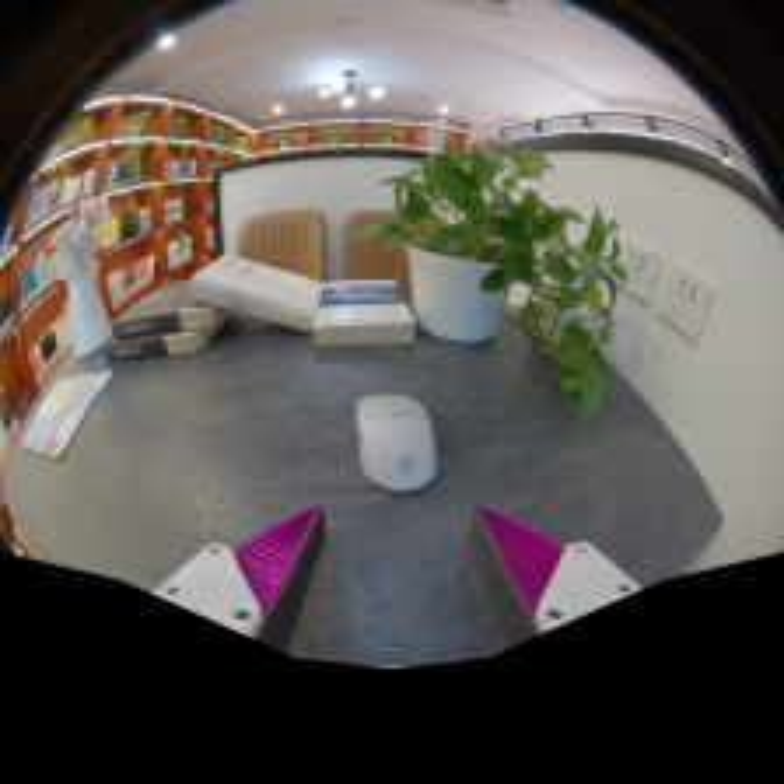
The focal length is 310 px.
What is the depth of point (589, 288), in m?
0.280
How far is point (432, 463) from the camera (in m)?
0.235
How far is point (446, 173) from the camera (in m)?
0.239
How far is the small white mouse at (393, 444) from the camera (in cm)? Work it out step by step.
True size ≈ 5.4 cm
Edge pixels: (362, 444), (432, 444)
Size in the image = 432 - 362 = 70 px
Distance = focal length × true size / size in the image = 310 × 5.4 / 70 = 23.9 cm
